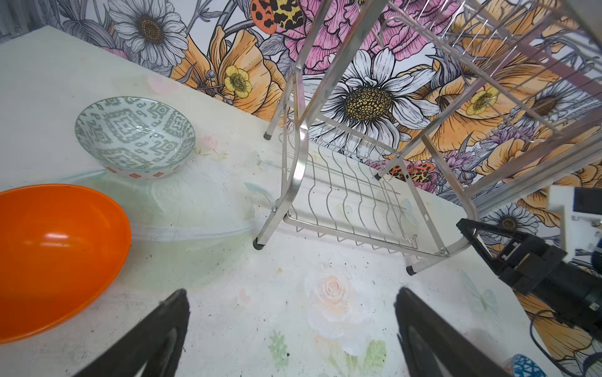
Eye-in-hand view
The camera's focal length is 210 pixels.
> Scanning the photo from its left edge to its right, does the centre come after or before the orange bowl at pixel (66, 233)?
(A) before
(B) after
B
> Would the orange bowl at pixel (66, 233) be cut away before the middle if you cropped the photo bit by bit from its right side?
(A) yes
(B) no
B
> Which side of the blue floral bowl at pixel (132, 132) do I nudge, right or left, so it ends up farther from the middle of the image?
(A) left
(B) right
B
> Which image direction, left or right, takes a centred tool toward the blue floral bowl at pixel (132, 132)?
(A) left
(B) right
A
